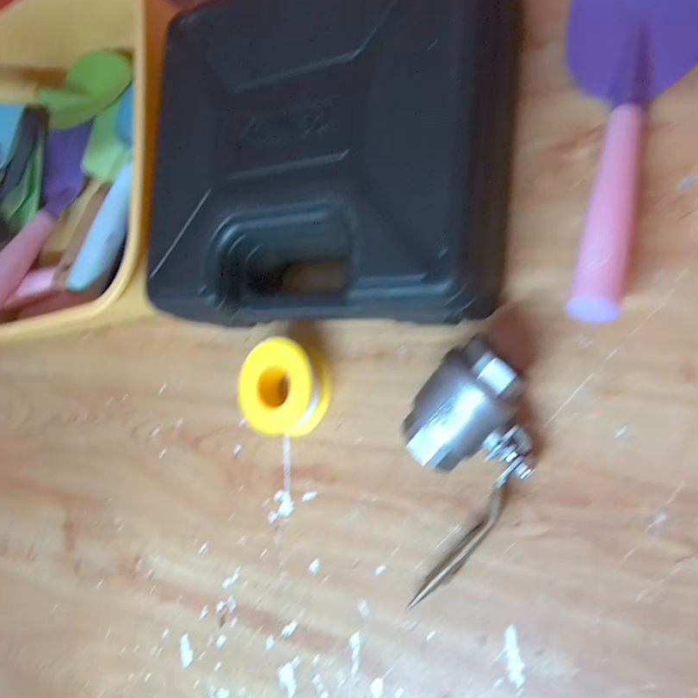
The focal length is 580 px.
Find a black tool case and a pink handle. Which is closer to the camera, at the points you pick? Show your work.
Black tool case: pixel (337, 77), depth: about 31.4 cm
Pink handle: pixel (613, 210), depth: about 27.7 cm
Compare the depths: 27.7 < 31.4
Closer to the camera: pink handle
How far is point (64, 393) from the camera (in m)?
0.53
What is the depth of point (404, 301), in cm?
29.4
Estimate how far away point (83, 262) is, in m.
0.45
